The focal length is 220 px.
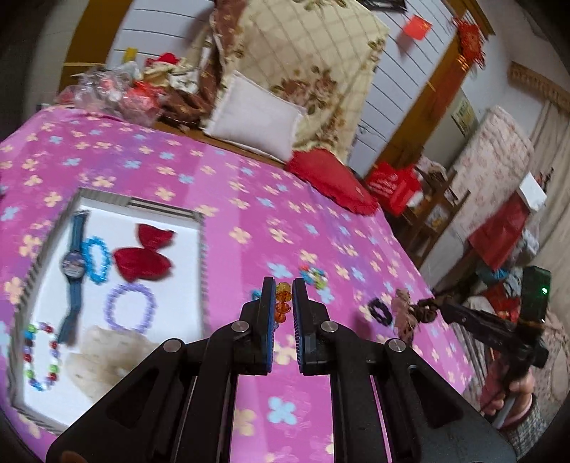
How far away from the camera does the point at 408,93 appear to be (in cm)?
107.8

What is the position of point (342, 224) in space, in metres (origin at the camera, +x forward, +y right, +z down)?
(0.672, 0.181, -0.024)

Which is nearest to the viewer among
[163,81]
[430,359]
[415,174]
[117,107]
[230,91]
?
[430,359]

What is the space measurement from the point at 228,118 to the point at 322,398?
94.8 centimetres

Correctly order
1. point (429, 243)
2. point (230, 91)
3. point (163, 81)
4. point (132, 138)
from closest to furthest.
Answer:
point (132, 138) → point (163, 81) → point (230, 91) → point (429, 243)

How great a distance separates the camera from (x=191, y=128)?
2.494 ft

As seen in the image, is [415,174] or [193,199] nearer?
[193,199]

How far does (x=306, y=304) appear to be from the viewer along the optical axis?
94mm

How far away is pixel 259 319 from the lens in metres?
0.08

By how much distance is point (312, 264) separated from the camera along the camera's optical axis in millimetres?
438

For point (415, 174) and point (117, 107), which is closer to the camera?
point (117, 107)

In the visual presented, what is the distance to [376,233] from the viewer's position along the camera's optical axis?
767 mm

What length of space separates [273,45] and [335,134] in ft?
1.84

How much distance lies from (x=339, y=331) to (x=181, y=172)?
49.0 cm

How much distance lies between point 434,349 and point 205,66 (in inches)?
48.75

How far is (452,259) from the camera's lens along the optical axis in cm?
148.1

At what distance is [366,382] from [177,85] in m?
0.99

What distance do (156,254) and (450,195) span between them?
5.461 ft

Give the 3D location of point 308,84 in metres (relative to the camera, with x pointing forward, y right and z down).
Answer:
(0.913, 0.118, -0.729)

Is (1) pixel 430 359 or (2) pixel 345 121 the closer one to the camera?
(1) pixel 430 359

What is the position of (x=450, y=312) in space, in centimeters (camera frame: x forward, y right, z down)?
(20.6, 20.9, 10.1)

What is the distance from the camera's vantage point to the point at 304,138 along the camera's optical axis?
1.07m

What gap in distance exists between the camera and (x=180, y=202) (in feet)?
1.24
